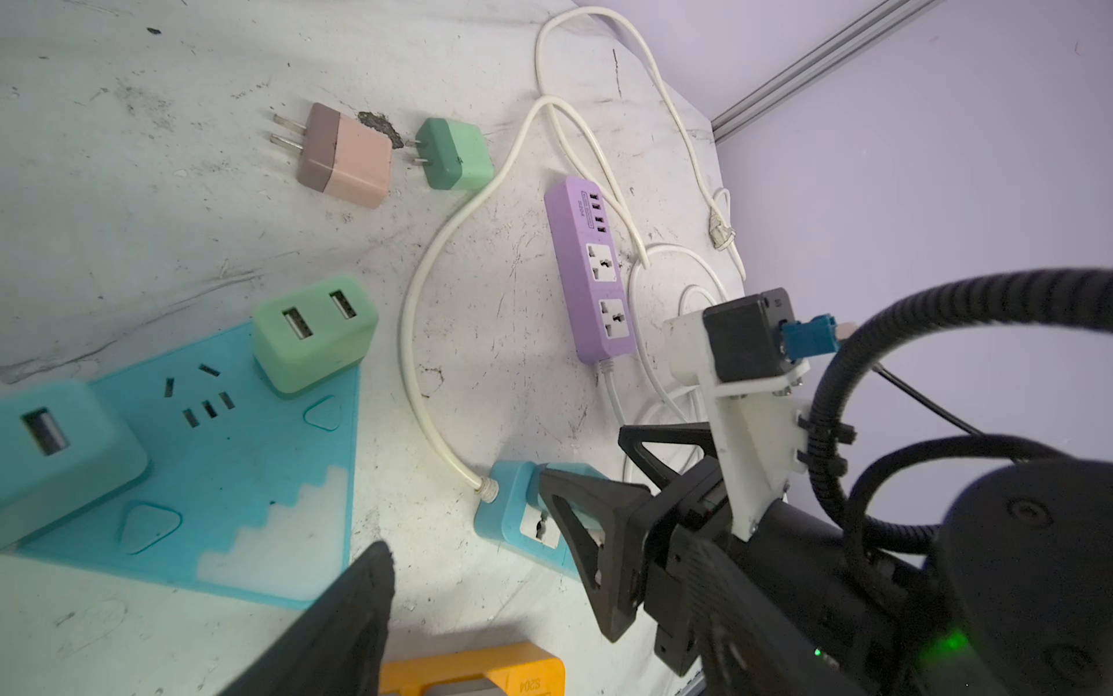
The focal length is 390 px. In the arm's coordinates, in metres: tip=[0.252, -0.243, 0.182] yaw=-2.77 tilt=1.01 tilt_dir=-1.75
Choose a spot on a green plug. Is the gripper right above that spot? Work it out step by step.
Green plug: at (458, 165)
Going straight down, the gripper lands at: (348, 528)
Error right in the image ≈ 0.030 m
Error up in the image ≈ 0.223 m
Image right, in the arm's axes = (cos(yaw), sin(yaw)) = (cos(-2.77), sin(-2.77)) = (-0.932, -0.363)
Image up, in the arm's axes = (-sin(yaw), cos(yaw)) = (0.363, -0.932)
Move = error right × image right + error up × image up = 0.030 × (-0.932, -0.363) + 0.223 × (0.363, -0.932) = (0.053, -0.219) m
Goal = tip + move = (0.252, -0.243) + (0.053, -0.219) = (0.305, -0.462) m
Distance to move = √(0.053² + (-0.219)²) = 0.225 m
Lined up (within 0.02 m)? 0.225 ≥ 0.02, so no
